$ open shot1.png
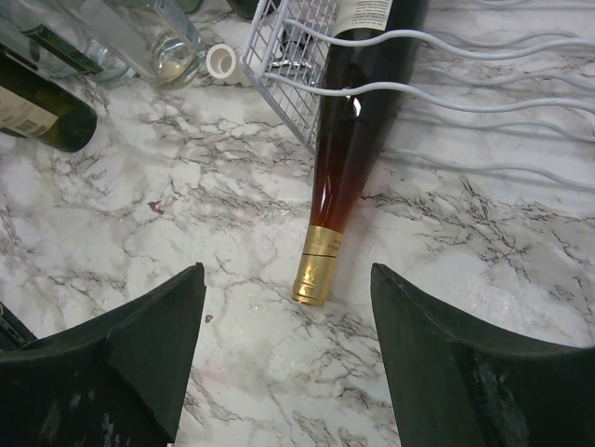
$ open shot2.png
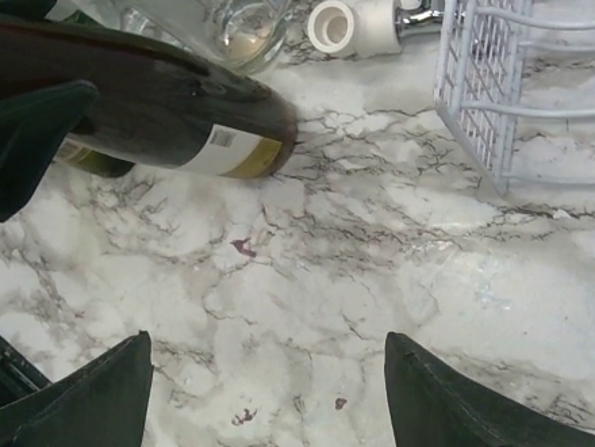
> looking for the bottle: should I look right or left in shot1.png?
left
